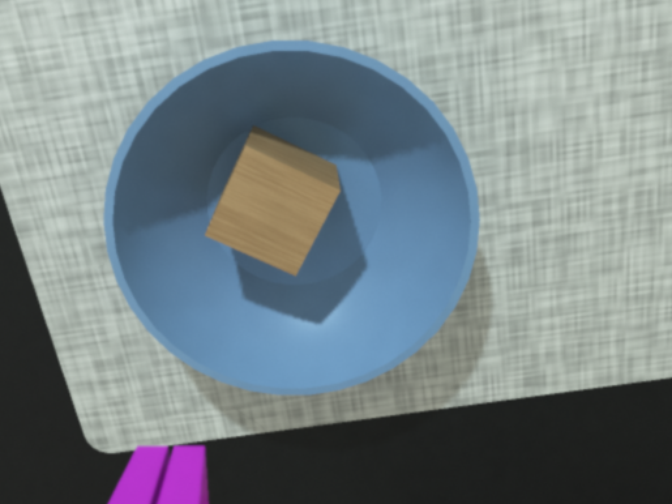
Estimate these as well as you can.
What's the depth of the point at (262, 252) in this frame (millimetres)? 231
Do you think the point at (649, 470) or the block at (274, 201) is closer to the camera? block at (274, 201)
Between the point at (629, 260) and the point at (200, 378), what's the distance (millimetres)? 184
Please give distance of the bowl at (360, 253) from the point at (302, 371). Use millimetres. 51
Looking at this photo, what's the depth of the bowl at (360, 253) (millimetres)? 270
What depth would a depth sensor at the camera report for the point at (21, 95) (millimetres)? 247
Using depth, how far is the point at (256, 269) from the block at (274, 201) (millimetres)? 53
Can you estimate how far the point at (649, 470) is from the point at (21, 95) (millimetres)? 312
